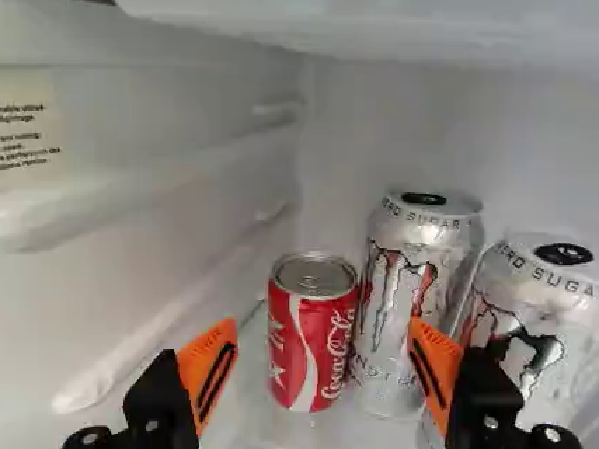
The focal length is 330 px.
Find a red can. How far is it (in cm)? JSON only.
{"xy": [312, 337], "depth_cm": 19.8}
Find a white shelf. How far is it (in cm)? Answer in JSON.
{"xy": [393, 9], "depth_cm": 7.2}
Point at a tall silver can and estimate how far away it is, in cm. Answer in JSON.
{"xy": [390, 326], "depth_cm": 18.5}
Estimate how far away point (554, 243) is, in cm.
14.7
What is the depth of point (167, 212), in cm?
18.2
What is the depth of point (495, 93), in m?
0.270
